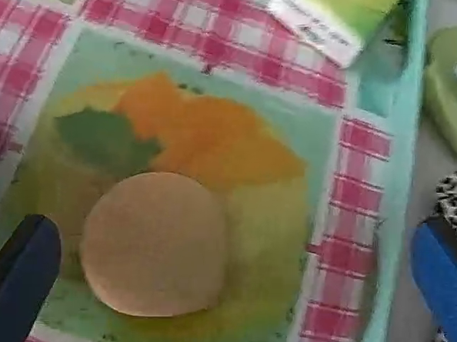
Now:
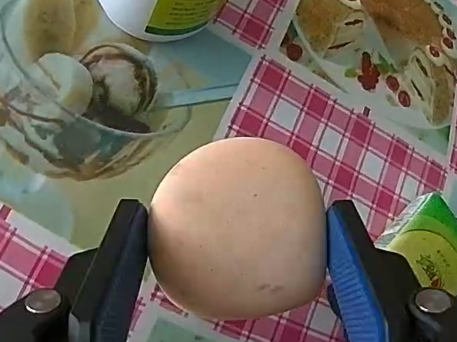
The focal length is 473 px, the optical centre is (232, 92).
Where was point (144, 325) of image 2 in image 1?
[69, 35]
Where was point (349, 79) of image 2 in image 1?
out of view
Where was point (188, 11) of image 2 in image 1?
out of view
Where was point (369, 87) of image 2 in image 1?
out of view
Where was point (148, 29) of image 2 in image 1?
out of view
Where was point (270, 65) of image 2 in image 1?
out of view
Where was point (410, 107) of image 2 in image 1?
out of view
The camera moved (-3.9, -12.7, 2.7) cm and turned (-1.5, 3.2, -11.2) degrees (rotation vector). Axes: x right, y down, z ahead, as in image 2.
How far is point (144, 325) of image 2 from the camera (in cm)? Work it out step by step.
Same point in image 1: (69, 35)
Lens distortion: too large to triangulate
Depth: about 15.6 cm
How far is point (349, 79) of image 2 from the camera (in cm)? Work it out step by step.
Same point in image 1: out of view, so can't triangulate
Depth: about 23.6 cm
